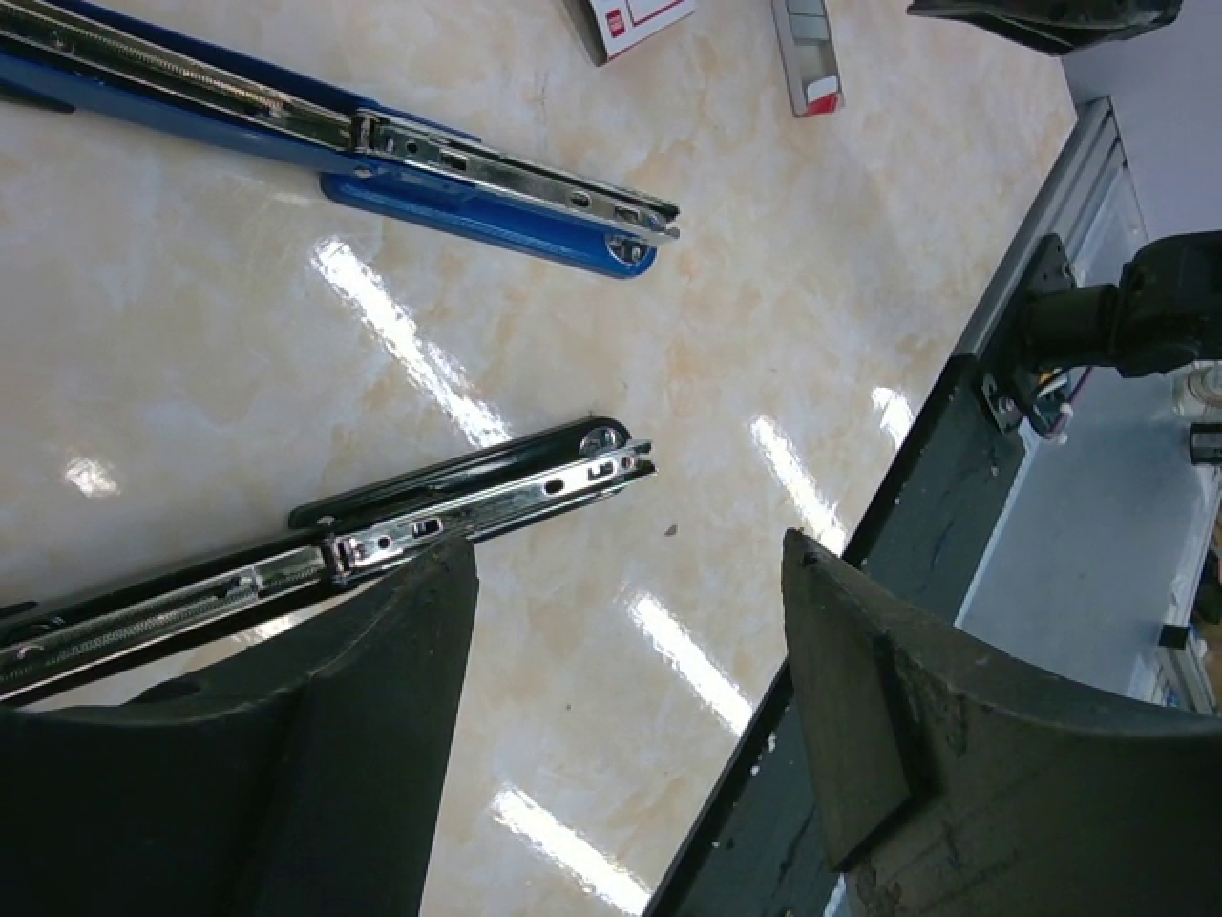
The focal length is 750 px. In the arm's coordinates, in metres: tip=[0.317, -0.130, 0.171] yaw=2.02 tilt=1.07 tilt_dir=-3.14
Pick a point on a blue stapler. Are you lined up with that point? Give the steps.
Blue stapler: at (73, 56)
Where the gripper would land, going straight down: (394, 529)
Gap right in the image ≈ -0.092 m
Gap up in the image ≈ 0.130 m
Image right, in the arm's axes = (cos(yaw), sin(yaw)) = (cos(2.02), sin(2.02)) = (-0.434, 0.901)
Image up, in the arm's axes = (-sin(yaw), cos(yaw)) = (-0.901, -0.434)
Move = gap right × image right + gap up × image up = -0.092 × (-0.434, 0.901) + 0.130 × (-0.901, -0.434) = (-0.077, -0.139) m
New position = tip + move = (0.317, -0.130) + (-0.077, -0.139) = (0.240, -0.269) m
Length of the move = √((-0.077)² + (-0.139)²) = 0.159 m
Lined up (within 0.02 m)? 0.159 ≥ 0.02, so no
